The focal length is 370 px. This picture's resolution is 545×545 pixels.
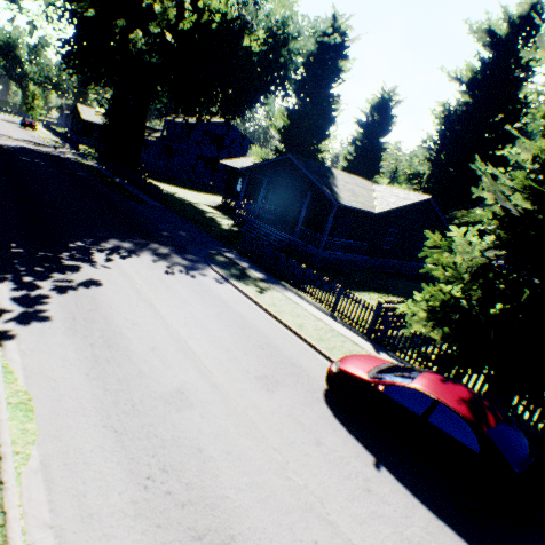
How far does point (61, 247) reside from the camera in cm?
1400

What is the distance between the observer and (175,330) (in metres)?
10.8

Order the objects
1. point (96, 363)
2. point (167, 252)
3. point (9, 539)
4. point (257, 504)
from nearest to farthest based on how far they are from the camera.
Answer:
point (9, 539) → point (257, 504) → point (96, 363) → point (167, 252)

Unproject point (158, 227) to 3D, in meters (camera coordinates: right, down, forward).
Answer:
(-7.03, -2.80, 21.85)

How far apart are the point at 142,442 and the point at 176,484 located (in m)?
1.03

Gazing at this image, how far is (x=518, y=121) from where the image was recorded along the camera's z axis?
32747 millimetres

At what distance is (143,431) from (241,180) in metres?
38.0

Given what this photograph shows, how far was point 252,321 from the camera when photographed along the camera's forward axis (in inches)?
520

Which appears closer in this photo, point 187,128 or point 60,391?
point 60,391

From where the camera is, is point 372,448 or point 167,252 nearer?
point 372,448

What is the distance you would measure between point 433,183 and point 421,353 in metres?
24.7

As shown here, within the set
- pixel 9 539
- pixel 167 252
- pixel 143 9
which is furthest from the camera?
pixel 143 9

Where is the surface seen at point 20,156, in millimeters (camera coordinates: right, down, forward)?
(-23221, -10666, 31394)

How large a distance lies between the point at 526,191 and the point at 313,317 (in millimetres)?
8231

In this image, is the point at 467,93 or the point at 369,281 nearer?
the point at 369,281

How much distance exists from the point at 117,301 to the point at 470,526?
10.1 metres

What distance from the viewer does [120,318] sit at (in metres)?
10.4

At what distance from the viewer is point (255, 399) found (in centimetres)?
898

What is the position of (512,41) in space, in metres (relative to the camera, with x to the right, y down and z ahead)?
(20.33, -19.73, 31.45)

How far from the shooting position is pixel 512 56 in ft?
100

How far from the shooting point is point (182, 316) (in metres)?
11.8

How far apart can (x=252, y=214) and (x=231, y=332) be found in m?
22.0

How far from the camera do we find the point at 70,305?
10.2m
